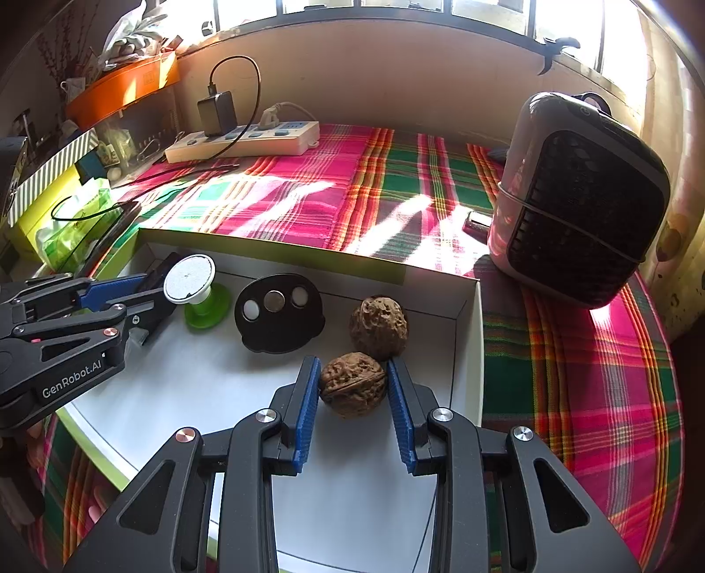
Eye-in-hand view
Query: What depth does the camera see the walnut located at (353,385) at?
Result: 105 millimetres
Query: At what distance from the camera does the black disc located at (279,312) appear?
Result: 130 millimetres
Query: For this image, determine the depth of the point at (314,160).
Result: 286 millimetres
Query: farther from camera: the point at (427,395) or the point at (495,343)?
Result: the point at (495,343)
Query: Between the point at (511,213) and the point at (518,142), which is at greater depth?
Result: the point at (511,213)
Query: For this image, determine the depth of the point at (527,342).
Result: 139 millimetres
